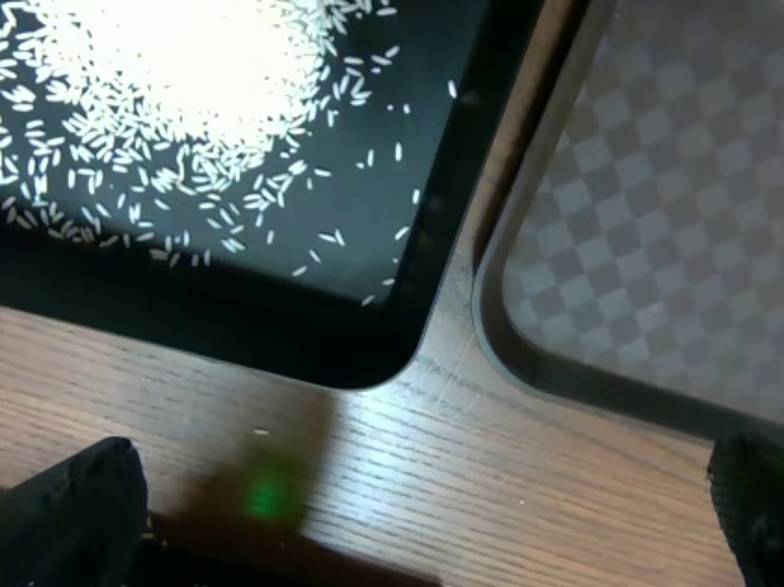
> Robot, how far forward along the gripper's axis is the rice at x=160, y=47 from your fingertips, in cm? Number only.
14.2
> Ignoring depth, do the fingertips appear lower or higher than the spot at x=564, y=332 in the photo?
lower
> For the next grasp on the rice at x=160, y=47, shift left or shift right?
left
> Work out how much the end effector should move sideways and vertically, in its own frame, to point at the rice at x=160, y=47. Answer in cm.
left by 8.9, then up by 4.6
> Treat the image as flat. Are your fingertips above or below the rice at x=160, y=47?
below
